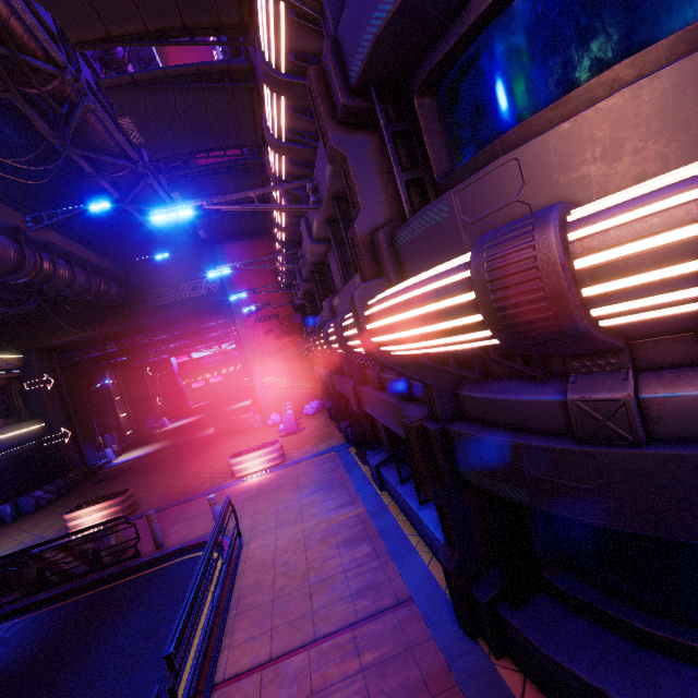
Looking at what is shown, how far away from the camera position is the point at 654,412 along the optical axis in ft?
8.33

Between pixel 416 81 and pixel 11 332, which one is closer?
pixel 416 81

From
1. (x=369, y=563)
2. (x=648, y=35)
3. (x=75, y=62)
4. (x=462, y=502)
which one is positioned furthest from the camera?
(x=75, y=62)

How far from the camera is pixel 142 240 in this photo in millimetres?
24422

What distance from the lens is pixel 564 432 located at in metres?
3.05

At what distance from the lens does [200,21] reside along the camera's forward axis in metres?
8.42

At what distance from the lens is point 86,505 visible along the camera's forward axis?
44.0 ft

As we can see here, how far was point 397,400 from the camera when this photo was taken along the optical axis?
622 cm

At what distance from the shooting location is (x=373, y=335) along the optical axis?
4035mm

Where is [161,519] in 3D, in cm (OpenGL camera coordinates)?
(-648, -591, -1209)

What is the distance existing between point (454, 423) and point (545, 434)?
3.72 ft

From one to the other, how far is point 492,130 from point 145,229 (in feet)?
88.7

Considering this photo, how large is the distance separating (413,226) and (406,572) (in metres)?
5.88

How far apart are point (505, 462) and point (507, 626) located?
2.32 meters

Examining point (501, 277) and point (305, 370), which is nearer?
point (501, 277)

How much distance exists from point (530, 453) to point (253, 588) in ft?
21.5

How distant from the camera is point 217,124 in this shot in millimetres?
12141

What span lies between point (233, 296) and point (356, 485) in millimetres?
10537

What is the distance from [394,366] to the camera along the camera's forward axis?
13.7 feet

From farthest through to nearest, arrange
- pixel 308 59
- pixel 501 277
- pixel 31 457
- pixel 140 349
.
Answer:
pixel 140 349 > pixel 31 457 > pixel 308 59 > pixel 501 277

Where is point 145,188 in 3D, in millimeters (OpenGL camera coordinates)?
(-10272, 8124, -17625)

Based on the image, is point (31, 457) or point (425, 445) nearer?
point (425, 445)

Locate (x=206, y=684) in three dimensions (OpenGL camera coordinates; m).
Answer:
(-2.05, -4.84, -5.04)
